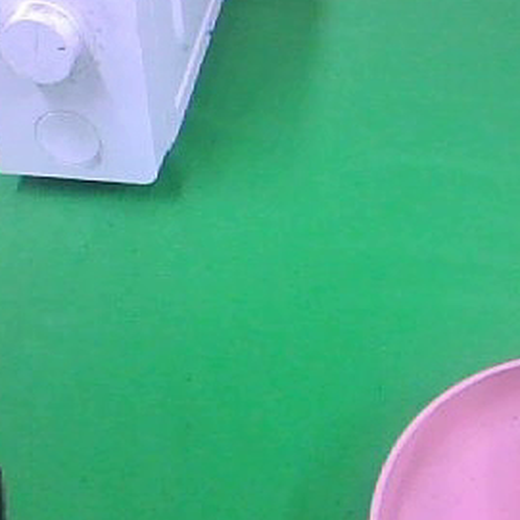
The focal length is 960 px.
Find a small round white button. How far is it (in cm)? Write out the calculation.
Position in the image: (41, 45)
Endpoints: (21, 75), (62, 8)
Size in pixels = √((62 − 21)² + (75 − 8)²) = 79 px
Actual size ≈ 3.8 cm
Depth = focal length × actual size / size in pixels = 960 × 3.8 / 79 = 46.2 cm
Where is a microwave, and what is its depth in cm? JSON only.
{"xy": [29, 6], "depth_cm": 45.5}
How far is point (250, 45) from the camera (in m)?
0.650
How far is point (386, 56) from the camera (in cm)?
63.8
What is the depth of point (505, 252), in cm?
51.5
